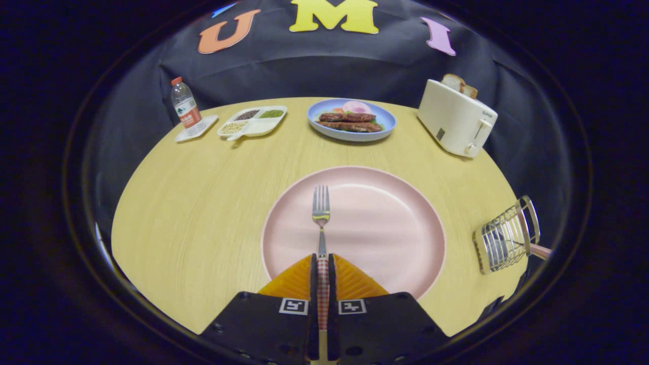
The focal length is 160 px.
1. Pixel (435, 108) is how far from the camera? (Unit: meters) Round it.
Estimated at 0.30 meters.
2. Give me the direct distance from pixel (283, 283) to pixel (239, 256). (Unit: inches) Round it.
It's about 4 inches.
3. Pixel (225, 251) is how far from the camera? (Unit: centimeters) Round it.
The depth is 15 centimeters.
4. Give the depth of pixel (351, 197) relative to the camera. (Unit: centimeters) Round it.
Roughly 21 centimeters from the viewpoint.
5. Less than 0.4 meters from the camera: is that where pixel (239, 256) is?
yes
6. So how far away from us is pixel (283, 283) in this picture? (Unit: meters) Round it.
Roughly 0.08 meters from the viewpoint.
